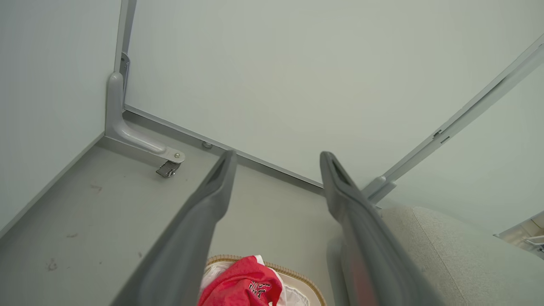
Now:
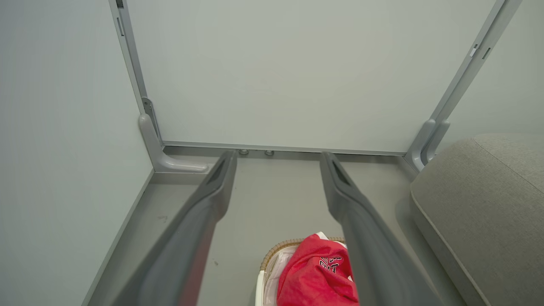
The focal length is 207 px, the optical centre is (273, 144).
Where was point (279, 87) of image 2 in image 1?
[267, 100]
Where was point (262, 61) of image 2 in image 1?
[261, 69]
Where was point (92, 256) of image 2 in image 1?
[0, 212]
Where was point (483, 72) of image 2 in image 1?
[436, 154]
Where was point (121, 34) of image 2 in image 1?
out of view
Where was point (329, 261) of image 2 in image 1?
[258, 286]
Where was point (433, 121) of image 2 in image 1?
[384, 179]
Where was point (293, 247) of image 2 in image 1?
[228, 263]
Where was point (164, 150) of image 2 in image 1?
[123, 115]
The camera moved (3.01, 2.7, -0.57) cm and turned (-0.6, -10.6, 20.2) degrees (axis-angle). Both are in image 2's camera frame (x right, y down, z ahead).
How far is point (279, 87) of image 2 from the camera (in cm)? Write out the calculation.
Same point in image 1: (267, 100)
Lens distortion: small
Without the rotation = (267, 100) rotated by (0.6, 10.6, -20.2) degrees = (289, 96)
Shift in x = 289 - 279 = 10 px
Pixels from centre = 289 - 273 = 16 px
Depth = (focal length × move right - pixels from centre × move ahead) / shift = (207 × 3.01 - 16 × (-0.57)) / 10 = (623.07 - (-9.12)) / 10 = 632.19 / 10 = 63.2 cm
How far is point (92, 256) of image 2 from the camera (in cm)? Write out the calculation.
Same point in image 1: (0, 212)
Lens distortion: too large to triangulate
Estimated depth ≈ 36.3 cm
